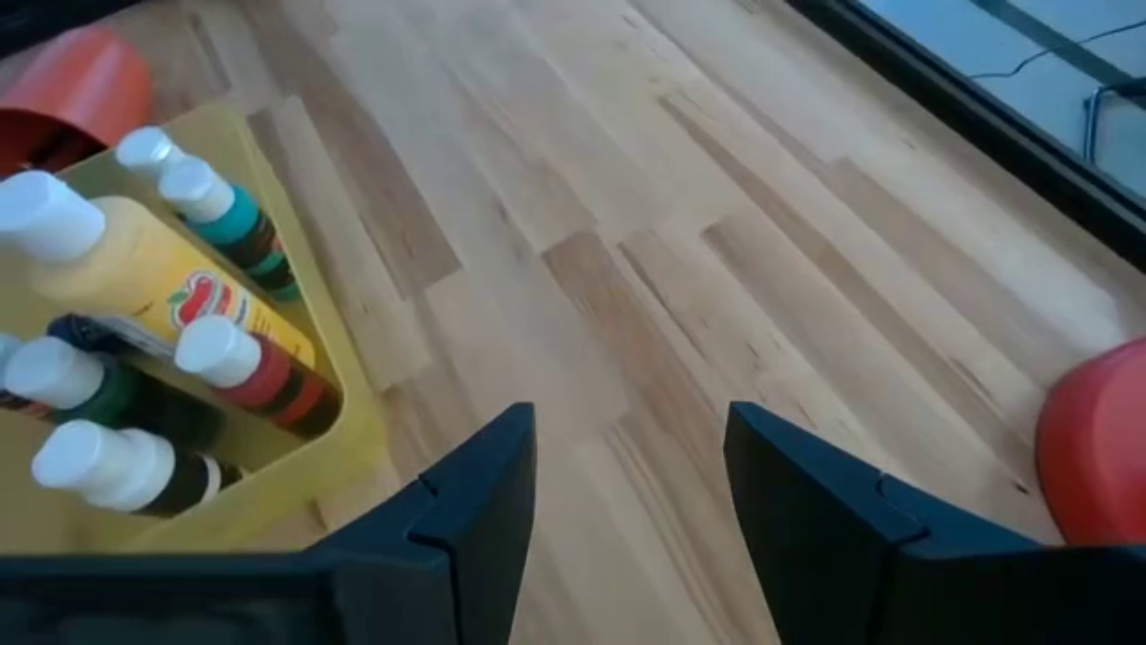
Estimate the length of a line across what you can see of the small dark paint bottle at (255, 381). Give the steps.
Actual span ≈ 3.0 cm
Edge pixels: (242, 405), (275, 346)
Span in the image = √((275 − 242)² + (405 − 346)²) = 68 px
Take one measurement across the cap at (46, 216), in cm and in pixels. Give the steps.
Actual span ≈ 2.7 cm
Edge pixels: (27, 252), (65, 184)
Span in the image = √((65 − 27)² + (252 − 184)²) = 78 px
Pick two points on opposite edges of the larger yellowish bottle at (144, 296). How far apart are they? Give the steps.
Actual span ≈ 4.6 cm
Edge pixels: (125, 334), (176, 236)
Span in the image = √((176 − 125)² + (334 − 236)²) = 110 px
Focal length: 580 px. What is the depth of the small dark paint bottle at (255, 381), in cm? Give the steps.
Distance from the camera = focal length × actual span ÷ span in the image = 580 × 3.0 ÷ 68 = 25.6 cm
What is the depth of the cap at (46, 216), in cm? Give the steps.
Distance from the camera = focal length × actual span ÷ span in the image = 580 × 2.7 ÷ 78 = 20.1 cm
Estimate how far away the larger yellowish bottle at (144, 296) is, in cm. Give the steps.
Distance from the camera = focal length × actual span ÷ span in the image = 580 × 4.6 ÷ 110 = 24.3 cm
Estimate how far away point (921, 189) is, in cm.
35.9
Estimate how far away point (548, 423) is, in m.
0.316
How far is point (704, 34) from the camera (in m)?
0.442
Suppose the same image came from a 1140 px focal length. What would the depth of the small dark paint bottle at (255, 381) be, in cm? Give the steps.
Distance from the camera = focal length × actual span ÷ span in the image = 1140 × 3.0 ÷ 68 = 50.3 cm
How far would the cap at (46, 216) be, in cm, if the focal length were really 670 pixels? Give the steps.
Distance from the camera = focal length × actual span ÷ span in the image = 670 × 2.7 ÷ 78 = 23.2 cm
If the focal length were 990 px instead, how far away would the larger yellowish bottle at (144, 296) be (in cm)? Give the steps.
Distance from the camera = focal length × actual span ÷ span in the image = 990 × 4.6 ÷ 110 = 41.4 cm
